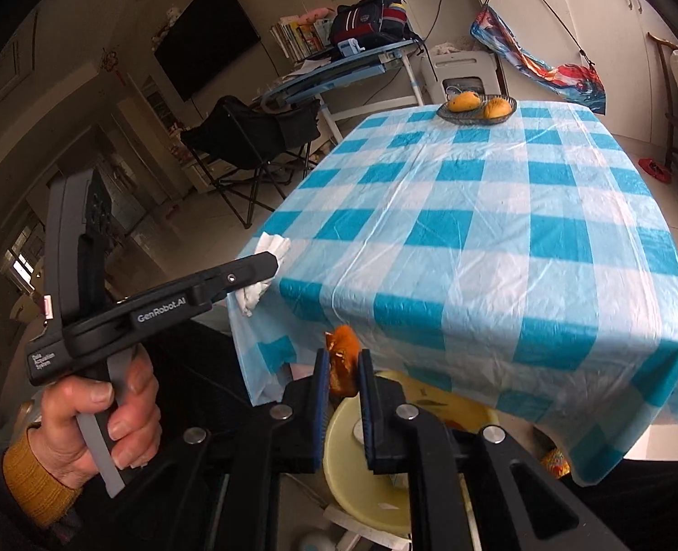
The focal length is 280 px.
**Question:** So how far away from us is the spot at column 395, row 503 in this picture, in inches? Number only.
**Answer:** 12.9

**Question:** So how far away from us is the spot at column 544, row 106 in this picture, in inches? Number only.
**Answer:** 13.1

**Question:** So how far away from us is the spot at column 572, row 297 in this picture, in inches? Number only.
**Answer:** 5.3

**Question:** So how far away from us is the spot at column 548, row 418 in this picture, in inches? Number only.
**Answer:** 7.5

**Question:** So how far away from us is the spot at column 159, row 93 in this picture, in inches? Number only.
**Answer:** 90.6

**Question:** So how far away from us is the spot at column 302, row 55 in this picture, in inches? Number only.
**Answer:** 48.7

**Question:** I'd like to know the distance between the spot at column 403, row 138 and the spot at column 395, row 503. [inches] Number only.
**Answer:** 23.5

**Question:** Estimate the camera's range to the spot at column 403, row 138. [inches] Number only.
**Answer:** 16.4

